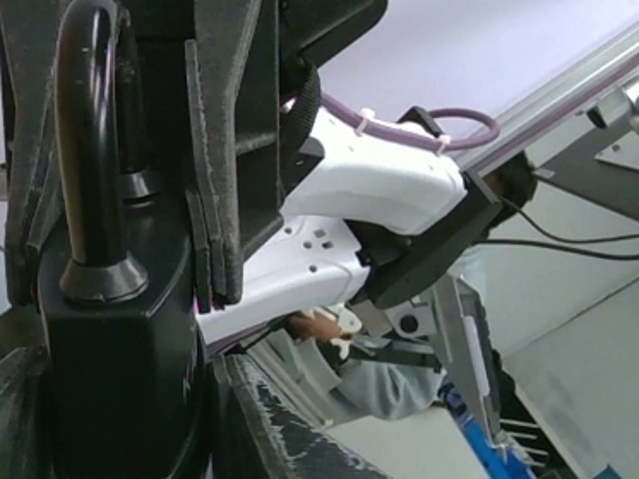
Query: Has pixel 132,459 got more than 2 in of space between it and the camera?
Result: yes
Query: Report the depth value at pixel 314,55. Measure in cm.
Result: About 29.1 cm.
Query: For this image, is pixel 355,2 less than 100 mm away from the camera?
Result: no
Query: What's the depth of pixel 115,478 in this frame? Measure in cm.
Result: It's roughly 11.8 cm from the lens.
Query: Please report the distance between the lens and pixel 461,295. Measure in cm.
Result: About 79.0 cm from the camera.
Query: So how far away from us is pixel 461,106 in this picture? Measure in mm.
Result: It's roughly 799 mm from the lens.
